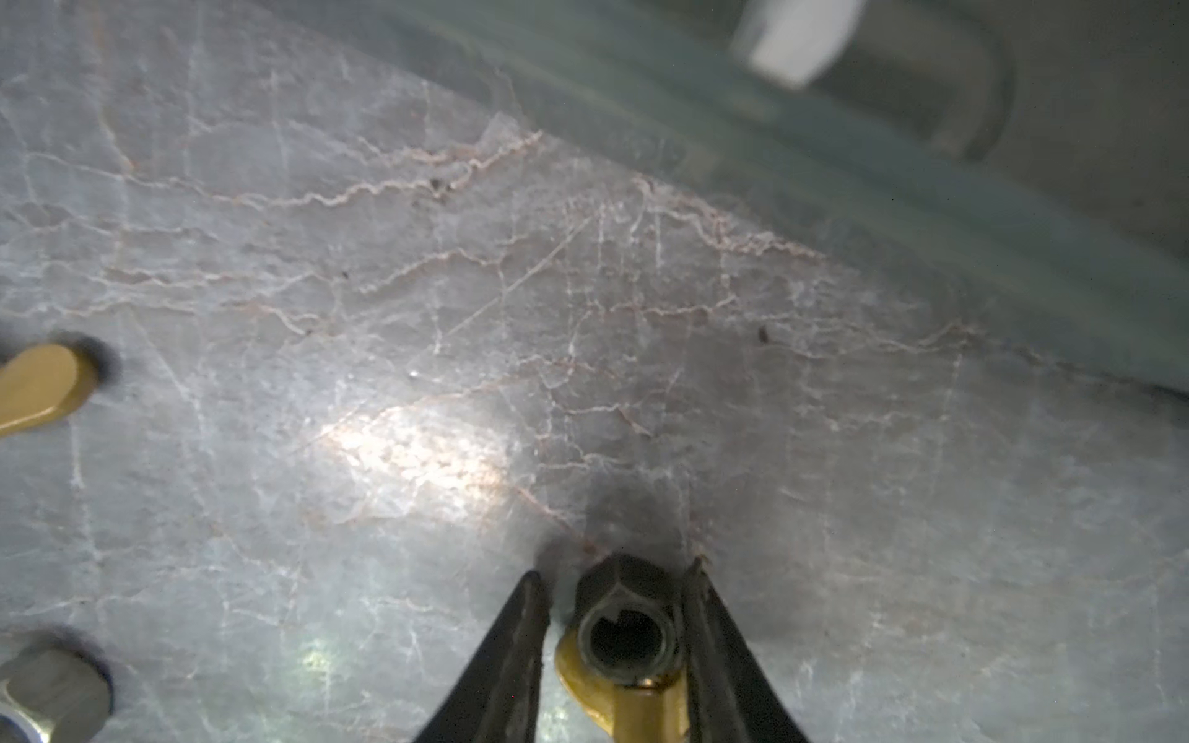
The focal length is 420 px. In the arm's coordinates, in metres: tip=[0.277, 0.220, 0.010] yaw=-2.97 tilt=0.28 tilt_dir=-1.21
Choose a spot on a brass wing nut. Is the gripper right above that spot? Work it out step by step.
Brass wing nut: pixel (643, 714)
Going straight down, the gripper lands at: (604, 597)
Error right in the picture ≈ 0.008 m
Error up in the picture ≈ -0.018 m
Picture right, in the arm's axes = (cos(yaw), sin(yaw)) = (cos(-2.97), sin(-2.97)) = (-0.985, -0.171)
Picture up, in the arm's axes = (-sin(yaw), cos(yaw)) = (0.171, -0.985)
Move = error right × picture right + error up × picture up = 0.008 × (-0.985, -0.171) + (-0.018) × (0.171, -0.985) = (-0.011, 0.016) m
Target = tip + move = (0.277, 0.220) + (-0.011, 0.016) = (0.266, 0.236) m
Length of the move = √((-0.011)² + 0.016²) = 0.019 m
Lined up (within 0.02 m)? 0.019 < 0.02, so yes
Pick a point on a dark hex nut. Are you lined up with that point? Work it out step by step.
Dark hex nut: pixel (627, 633)
Going straight down, the gripper lands at: (604, 597)
Error right in the picture ≈ 0.005 m
Error up in the picture ≈ -0.004 m
Picture right, in the arm's axes = (cos(yaw), sin(yaw)) = (cos(-2.97), sin(-2.97)) = (-0.985, -0.171)
Picture up, in the arm's axes = (-sin(yaw), cos(yaw)) = (0.171, -0.985)
Move = error right × picture right + error up × picture up = 0.005 × (-0.985, -0.171) + (-0.004) × (0.171, -0.985) = (-0.006, 0.003) m
Target = tip + move = (0.277, 0.220) + (-0.006, 0.003) = (0.271, 0.223) m
Length of the move = √((-0.006)² + 0.003²) = 0.007 m
Lined up (within 0.02 m)? 0.007 < 0.02, so yes
